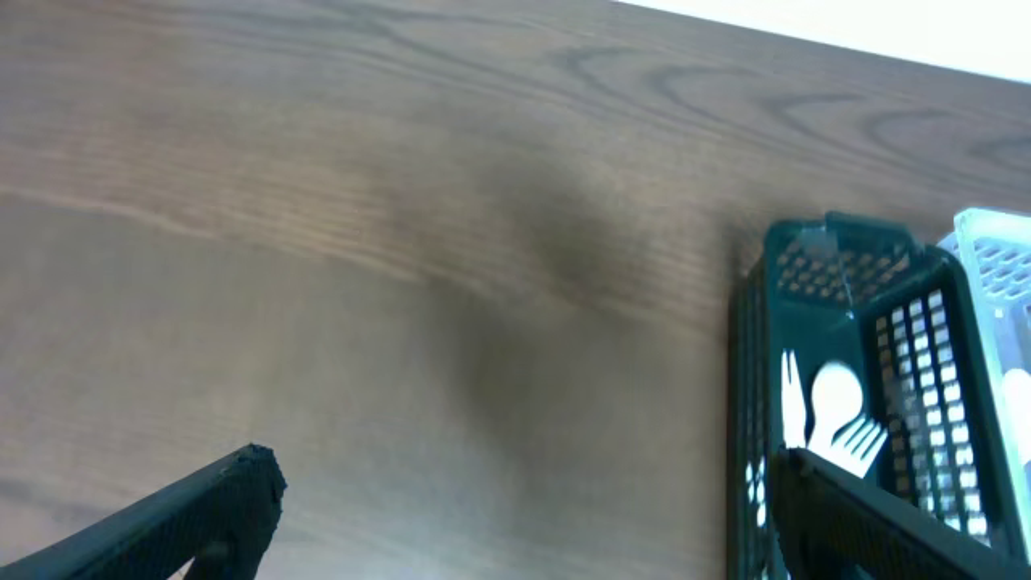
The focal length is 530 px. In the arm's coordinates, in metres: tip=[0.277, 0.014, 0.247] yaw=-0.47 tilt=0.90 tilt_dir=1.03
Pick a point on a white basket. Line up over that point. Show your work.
White basket: at (989, 242)
Where the gripper would land: (483, 516)
Error right in the picture ≈ 0.348 m
Error up in the picture ≈ 0.178 m
Picture right, in the arm's axes = (cos(yaw), sin(yaw)) = (cos(-0.47), sin(-0.47)) = (0.892, -0.453)
Picture up, in the arm's axes = (-sin(yaw), cos(yaw)) = (0.453, 0.892)
Move = error right × picture right + error up × picture up = 0.348 × (0.892, -0.453) + 0.178 × (0.453, 0.892) = (0.391, 0.001) m
Target = tip + move = (0.277, 0.014) + (0.391, 0.001) = (0.668, 0.015) m
Length of the move = √(0.391² + 0.001²) = 0.391 m
Lined up before the move (within 0.02 m)? 0.391 ≥ 0.02, so no
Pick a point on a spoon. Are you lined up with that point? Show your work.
Spoon: at (835, 385)
Where the gripper would land: (483, 516)
Error right in the picture ≈ 0.246 m
Error up in the picture ≈ 0.087 m
Picture right, in the arm's axes = (cos(yaw), sin(yaw)) = (cos(-0.47), sin(-0.47)) = (0.892, -0.453)
Picture up, in the arm's axes = (-sin(yaw), cos(yaw)) = (0.453, 0.892)
Move = error right × picture right + error up × picture up = 0.246 × (0.892, -0.453) + 0.087 × (0.453, 0.892) = (0.259, -0.034) m
Target = tip + move = (0.277, 0.014) + (0.259, -0.034) = (0.536, -0.020) m
Length of the move = √(0.259² + (-0.034)²) = 0.261 m
Lined up (within 0.02 m)? 0.261 ≥ 0.02, so no
